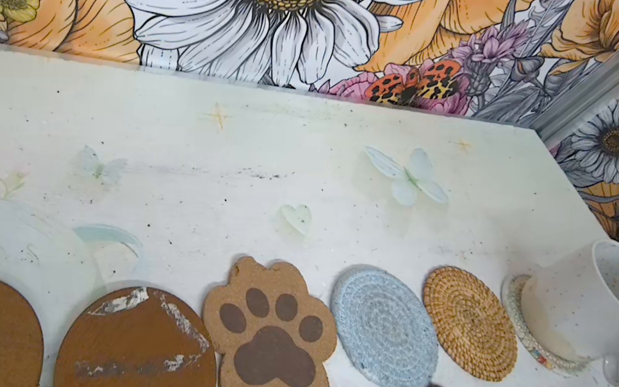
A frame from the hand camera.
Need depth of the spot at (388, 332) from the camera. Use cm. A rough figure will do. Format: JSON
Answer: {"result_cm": 41}
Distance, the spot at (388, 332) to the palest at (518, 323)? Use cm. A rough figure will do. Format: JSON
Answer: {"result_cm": 18}
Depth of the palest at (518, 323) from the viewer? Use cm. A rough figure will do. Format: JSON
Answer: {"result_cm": 51}
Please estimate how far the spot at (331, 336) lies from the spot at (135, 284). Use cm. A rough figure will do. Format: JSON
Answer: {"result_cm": 17}
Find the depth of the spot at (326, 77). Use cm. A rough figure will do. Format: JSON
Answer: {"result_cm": 58}
